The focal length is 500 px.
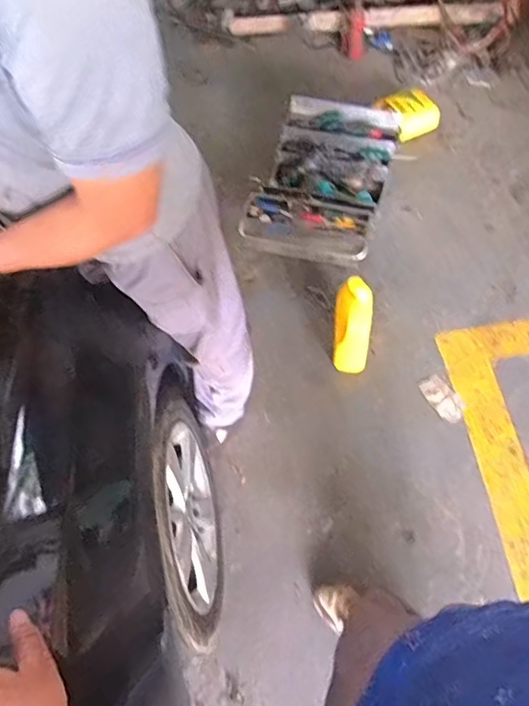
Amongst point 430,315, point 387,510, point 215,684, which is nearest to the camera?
point 215,684

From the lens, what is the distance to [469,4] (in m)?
1.988

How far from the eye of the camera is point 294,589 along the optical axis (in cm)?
127.8

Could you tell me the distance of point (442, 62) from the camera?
196.2 cm

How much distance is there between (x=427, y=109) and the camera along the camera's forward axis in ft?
5.968

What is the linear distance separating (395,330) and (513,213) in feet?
2.009

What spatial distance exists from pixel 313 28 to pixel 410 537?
2.043 metres

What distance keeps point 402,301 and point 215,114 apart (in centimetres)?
114.4

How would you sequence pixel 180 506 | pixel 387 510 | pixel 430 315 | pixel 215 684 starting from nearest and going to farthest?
pixel 180 506
pixel 215 684
pixel 387 510
pixel 430 315

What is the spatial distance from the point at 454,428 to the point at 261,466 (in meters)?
0.559

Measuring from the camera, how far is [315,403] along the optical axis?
147.7 centimetres

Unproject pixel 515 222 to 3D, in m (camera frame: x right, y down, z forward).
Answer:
(0.864, -0.449, 1.701)

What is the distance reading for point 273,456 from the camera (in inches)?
56.18

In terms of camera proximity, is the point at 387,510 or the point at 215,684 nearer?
the point at 215,684

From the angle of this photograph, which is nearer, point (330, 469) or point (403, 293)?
point (330, 469)

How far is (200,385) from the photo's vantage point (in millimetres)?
1362

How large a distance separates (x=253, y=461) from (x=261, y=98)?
5.501ft

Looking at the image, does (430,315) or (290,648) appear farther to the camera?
(430,315)

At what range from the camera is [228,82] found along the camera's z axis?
2.244 m

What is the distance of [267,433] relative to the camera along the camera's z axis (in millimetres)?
1461

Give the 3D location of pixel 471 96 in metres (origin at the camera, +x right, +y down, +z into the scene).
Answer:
(0.819, -1.013, 1.953)

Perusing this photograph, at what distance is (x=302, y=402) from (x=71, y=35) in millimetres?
1186

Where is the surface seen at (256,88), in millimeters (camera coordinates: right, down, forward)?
(-36, -1183, 2229)
